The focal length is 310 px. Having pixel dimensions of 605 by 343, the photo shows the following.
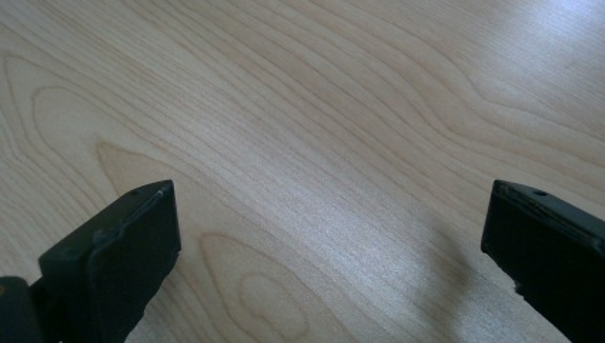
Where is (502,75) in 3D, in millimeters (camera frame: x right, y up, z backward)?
(92, 44, -141)

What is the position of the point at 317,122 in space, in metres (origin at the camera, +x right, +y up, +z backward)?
(0.006, 0.020, -0.127)

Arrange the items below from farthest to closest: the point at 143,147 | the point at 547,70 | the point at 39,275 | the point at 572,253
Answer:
the point at 547,70
the point at 143,147
the point at 39,275
the point at 572,253

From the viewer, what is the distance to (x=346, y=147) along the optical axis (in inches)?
4.82

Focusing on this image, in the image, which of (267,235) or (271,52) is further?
(271,52)

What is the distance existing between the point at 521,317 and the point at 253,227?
0.09 meters

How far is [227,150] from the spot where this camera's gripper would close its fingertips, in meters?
0.04

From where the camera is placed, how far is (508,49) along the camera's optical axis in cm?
14.8

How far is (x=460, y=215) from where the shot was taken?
11.1 centimetres

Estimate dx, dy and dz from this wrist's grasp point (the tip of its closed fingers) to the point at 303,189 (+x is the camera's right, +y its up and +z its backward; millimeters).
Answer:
(-8, 0, -2)

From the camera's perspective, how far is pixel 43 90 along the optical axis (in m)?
0.13

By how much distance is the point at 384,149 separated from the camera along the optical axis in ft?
0.40

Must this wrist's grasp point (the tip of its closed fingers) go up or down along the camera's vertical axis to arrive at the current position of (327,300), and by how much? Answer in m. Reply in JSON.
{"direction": "down", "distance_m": 0.035}

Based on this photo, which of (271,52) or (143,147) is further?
(271,52)

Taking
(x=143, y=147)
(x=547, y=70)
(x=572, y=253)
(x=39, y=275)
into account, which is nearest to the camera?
(x=572, y=253)

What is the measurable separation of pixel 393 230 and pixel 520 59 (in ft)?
0.36

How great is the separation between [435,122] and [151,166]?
115 millimetres

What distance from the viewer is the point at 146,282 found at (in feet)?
0.23

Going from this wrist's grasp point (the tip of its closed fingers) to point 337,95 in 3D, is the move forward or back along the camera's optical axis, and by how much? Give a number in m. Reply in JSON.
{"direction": "forward", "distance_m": 0.021}

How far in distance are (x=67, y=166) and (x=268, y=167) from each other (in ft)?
0.25

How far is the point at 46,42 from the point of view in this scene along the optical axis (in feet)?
0.47

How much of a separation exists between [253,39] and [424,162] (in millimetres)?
96

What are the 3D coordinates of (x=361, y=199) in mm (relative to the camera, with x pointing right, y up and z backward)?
(22, -10, -113)

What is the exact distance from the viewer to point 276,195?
113mm

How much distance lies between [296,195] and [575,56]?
0.15 metres

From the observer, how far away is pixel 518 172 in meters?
0.12

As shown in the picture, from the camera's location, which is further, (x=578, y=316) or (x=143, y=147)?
(x=143, y=147)
